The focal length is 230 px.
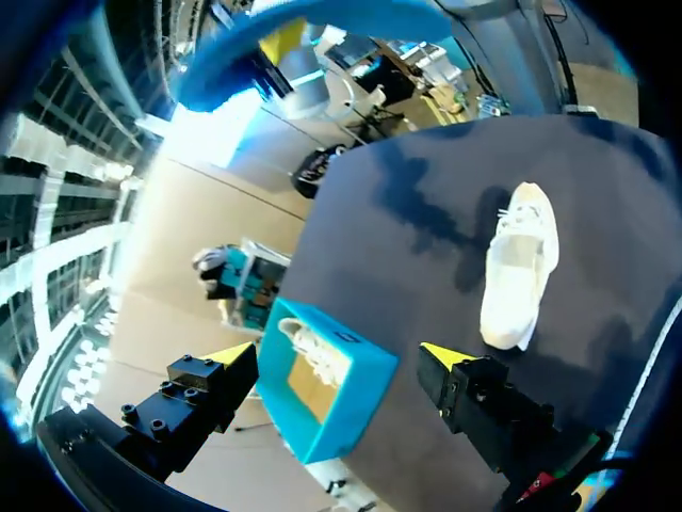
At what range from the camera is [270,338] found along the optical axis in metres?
0.642

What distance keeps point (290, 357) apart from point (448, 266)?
1.858 ft

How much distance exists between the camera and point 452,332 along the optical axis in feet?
1.219

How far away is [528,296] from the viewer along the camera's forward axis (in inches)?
10.07

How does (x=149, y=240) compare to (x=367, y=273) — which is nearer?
(x=367, y=273)

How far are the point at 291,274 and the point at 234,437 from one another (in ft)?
5.333

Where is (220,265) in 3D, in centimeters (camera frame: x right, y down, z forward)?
(-93.2, 2.6, 160.4)

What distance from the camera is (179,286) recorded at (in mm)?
2005

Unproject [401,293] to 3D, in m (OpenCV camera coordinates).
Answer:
(0.142, 0.073, 0.495)

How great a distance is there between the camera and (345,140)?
2.191 metres

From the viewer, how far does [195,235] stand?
1925mm

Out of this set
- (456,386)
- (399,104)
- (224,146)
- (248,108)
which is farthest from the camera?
(399,104)

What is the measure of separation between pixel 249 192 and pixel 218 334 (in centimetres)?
161.6

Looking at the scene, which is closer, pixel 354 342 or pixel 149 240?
pixel 354 342

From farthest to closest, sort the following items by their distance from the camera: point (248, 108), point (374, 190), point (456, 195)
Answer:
point (248, 108) > point (374, 190) > point (456, 195)

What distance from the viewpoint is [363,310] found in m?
0.565

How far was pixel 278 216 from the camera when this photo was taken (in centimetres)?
228.1

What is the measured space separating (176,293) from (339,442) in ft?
7.950

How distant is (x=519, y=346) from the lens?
0.252 metres

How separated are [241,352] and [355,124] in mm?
2442

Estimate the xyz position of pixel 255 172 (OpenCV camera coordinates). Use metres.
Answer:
(-0.813, -0.872, 1.976)

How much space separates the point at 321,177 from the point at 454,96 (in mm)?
1340

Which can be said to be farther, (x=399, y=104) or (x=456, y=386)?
(x=399, y=104)
